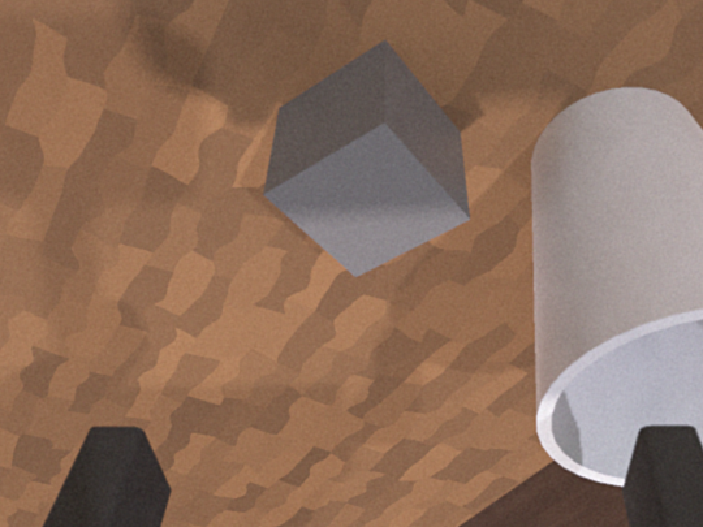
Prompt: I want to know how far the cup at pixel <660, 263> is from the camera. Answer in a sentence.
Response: In this image, the depth of the cup at pixel <660, 263> is roughly 14.0 cm.

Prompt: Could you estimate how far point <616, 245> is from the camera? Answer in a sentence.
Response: The scene depth at point <616, 245> is 15.0 cm.

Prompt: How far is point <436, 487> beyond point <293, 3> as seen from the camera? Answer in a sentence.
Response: Relative to the camera, point <436, 487> is deeper than point <293, 3> by 17.4 cm.

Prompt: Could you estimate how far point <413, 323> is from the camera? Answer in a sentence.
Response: From the lens, point <413, 323> is about 26.7 cm away.

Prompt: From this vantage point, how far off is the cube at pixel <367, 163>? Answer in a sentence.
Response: The image puts the cube at pixel <367, 163> at a depth of 17.1 cm.

